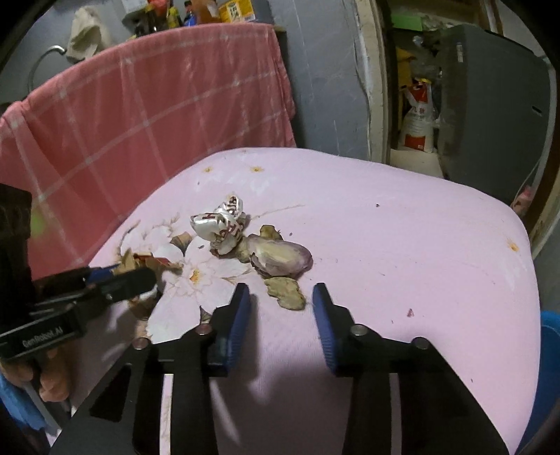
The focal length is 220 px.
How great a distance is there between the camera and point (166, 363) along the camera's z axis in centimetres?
6.4

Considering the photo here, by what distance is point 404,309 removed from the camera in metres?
0.10

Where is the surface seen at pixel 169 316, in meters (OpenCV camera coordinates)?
(-0.072, 0.056, 0.124)

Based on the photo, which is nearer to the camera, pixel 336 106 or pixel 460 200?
pixel 460 200

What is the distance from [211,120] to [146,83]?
0.15 m

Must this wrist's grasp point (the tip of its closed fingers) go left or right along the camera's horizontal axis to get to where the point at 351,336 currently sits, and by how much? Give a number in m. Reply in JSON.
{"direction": "right", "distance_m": 0.027}

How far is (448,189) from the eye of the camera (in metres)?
0.16

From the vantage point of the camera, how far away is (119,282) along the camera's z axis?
0.361ft

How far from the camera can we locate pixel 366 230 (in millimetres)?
151

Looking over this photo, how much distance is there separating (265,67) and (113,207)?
431 mm

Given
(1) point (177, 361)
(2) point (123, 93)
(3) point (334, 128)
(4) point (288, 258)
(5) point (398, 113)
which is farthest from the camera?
(5) point (398, 113)

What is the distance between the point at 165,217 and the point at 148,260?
8.8cm

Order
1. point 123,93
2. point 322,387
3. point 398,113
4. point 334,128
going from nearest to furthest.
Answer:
point 322,387 < point 123,93 < point 334,128 < point 398,113

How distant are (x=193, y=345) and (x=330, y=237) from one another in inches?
4.64

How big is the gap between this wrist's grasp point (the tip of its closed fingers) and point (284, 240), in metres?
0.04

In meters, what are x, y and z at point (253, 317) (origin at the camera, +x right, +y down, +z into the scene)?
(-0.014, 0.049, 0.118)

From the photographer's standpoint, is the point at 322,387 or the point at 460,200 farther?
the point at 460,200

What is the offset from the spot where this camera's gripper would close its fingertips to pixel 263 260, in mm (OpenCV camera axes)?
(-10, -19, 6)

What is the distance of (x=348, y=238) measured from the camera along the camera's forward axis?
0.15 metres

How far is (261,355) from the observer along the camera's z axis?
0.10 m

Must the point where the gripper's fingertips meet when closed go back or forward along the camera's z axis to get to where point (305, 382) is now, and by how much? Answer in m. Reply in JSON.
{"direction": "back", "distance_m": 0.043}

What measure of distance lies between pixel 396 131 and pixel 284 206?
1.41m

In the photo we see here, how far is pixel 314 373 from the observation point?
89 millimetres

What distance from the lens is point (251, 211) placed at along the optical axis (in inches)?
7.87

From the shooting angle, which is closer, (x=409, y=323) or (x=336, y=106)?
(x=409, y=323)

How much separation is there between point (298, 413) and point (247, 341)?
0.162 feet

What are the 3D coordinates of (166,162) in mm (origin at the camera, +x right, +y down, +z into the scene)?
(-181, -115, 305)
